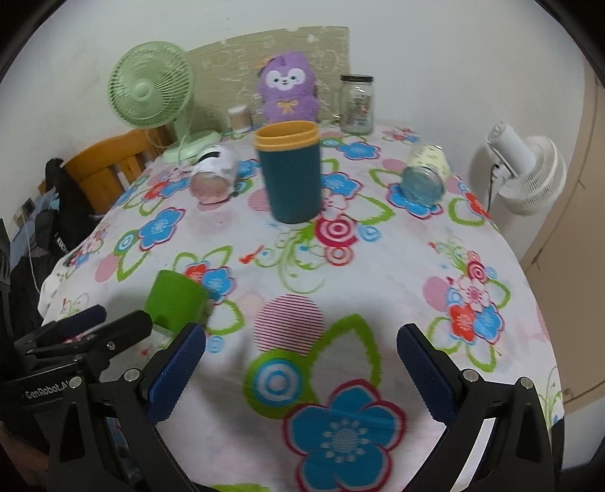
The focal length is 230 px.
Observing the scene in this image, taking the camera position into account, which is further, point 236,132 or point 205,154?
point 236,132

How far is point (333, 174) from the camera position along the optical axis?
34.3 cm

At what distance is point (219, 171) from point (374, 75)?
51.0cm

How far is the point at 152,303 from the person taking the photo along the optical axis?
0.518 feet

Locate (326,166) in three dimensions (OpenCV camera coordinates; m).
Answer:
(0.042, -0.153, 0.362)

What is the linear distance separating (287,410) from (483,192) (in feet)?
3.16

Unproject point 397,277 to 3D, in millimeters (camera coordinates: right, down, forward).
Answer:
(92, 17, 207)

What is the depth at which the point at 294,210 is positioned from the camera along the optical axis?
10.04 inches

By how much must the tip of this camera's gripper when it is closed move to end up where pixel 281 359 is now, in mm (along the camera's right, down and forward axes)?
(-16, 41, 39)

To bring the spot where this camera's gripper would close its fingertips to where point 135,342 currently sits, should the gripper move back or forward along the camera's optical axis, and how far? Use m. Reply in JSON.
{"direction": "back", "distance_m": 0.023}

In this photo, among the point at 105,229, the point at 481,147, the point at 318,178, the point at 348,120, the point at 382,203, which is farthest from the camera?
the point at 481,147

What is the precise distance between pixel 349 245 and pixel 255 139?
5.66 inches

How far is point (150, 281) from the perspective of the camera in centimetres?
23.5

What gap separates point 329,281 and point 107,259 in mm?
336

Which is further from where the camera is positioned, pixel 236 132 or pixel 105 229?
pixel 236 132

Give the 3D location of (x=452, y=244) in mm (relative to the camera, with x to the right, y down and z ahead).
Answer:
(174, -17, 227)

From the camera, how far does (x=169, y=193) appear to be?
37.2 cm

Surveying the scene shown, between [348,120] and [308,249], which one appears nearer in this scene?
[308,249]

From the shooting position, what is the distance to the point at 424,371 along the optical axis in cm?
7.7

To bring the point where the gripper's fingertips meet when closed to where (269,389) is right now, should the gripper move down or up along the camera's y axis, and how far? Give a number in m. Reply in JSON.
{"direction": "down", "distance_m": 0.060}

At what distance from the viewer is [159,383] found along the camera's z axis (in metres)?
0.06

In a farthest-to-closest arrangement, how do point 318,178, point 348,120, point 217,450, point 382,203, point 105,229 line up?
1. point 348,120
2. point 105,229
3. point 382,203
4. point 318,178
5. point 217,450

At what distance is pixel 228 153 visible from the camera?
30.7 centimetres

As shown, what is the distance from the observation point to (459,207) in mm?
270

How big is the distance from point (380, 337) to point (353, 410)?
0.204 feet

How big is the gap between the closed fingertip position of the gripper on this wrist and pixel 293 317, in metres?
0.07

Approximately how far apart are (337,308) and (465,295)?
0.13m
